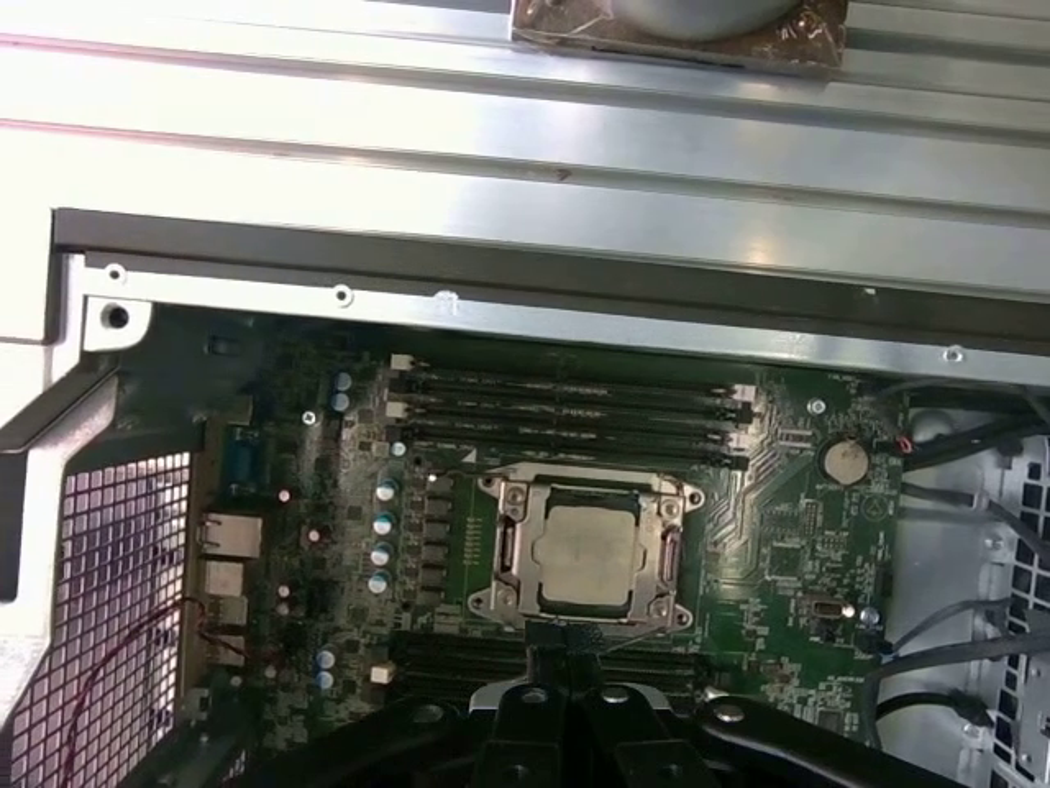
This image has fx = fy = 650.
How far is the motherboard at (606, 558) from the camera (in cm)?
28.7
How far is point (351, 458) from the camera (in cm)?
29.5
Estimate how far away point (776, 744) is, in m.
0.101
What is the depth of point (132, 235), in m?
0.140
